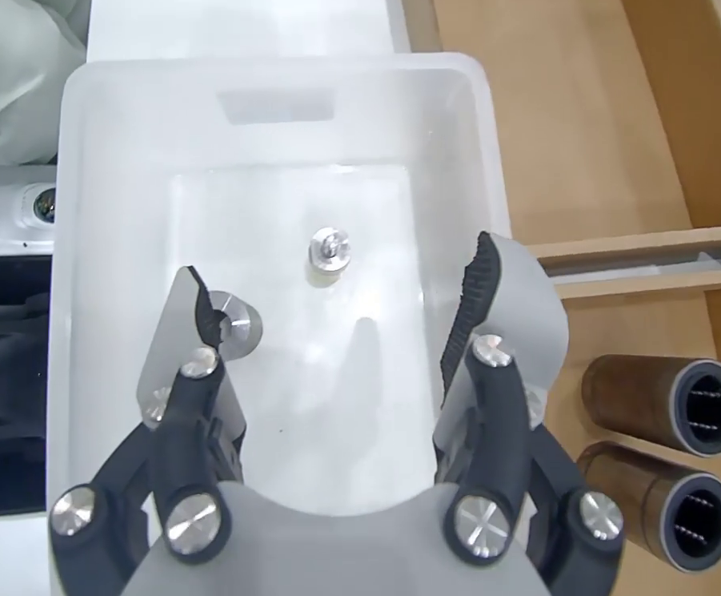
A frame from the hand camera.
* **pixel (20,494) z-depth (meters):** 0.477
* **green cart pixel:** Green cart not found.
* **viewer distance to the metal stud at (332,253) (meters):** 0.211
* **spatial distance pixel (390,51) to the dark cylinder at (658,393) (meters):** 0.289
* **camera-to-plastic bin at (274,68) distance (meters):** 0.172
